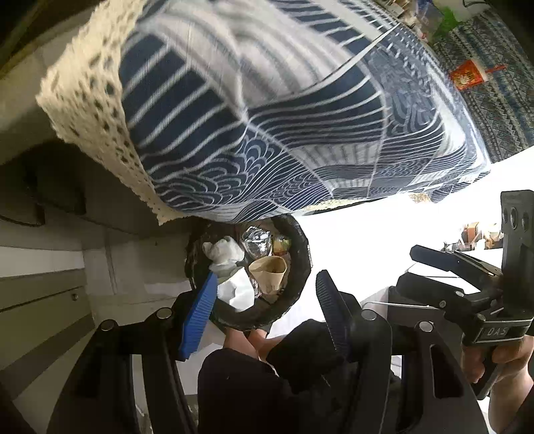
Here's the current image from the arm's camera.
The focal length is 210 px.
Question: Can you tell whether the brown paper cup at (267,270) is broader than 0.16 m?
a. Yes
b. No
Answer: b

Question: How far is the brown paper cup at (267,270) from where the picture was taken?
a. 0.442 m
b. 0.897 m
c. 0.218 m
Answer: a

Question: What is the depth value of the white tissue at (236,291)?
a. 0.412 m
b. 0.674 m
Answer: a

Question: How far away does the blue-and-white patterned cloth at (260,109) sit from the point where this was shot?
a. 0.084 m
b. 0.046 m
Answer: a

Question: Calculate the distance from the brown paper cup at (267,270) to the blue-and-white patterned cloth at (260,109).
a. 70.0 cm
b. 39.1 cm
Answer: b

